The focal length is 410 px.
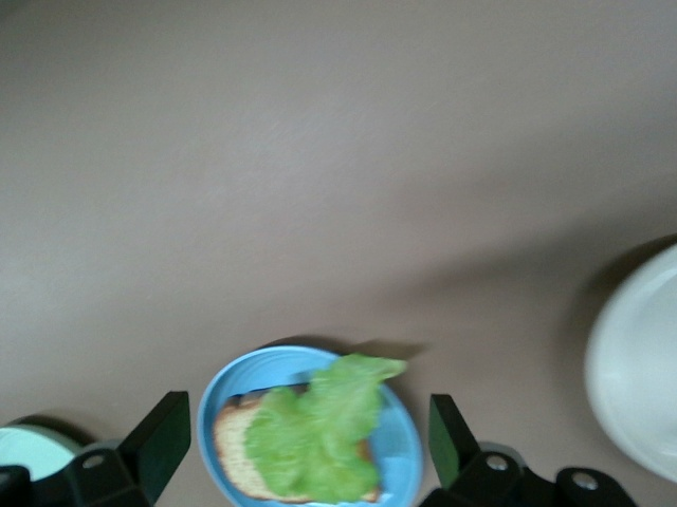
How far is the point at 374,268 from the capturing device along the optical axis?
0.322 m

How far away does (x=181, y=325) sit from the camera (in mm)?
377

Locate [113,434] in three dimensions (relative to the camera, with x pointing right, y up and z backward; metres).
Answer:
(-0.242, -0.191, -0.432)

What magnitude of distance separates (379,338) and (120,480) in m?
0.252

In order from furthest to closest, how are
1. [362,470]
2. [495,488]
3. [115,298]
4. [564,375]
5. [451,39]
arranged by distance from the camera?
[115,298]
[362,470]
[564,375]
[451,39]
[495,488]

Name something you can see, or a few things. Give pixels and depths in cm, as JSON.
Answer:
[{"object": "lettuce", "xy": [312, 437], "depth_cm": 32.5}]

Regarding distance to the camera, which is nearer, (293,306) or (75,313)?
(293,306)

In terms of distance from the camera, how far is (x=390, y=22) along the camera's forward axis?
27.7 centimetres

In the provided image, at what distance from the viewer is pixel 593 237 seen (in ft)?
0.919

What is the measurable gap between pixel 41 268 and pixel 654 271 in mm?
511

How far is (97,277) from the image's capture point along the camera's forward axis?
0.386 m

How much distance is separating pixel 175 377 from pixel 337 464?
177 mm

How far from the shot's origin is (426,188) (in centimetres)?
29.8

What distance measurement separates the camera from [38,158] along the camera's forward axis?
0.367 metres

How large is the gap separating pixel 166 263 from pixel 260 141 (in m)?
0.142

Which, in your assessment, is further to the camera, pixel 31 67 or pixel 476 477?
pixel 31 67

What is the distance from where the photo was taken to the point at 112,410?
1.389ft

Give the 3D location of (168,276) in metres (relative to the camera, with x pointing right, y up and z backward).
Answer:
(-0.155, -0.019, -0.367)
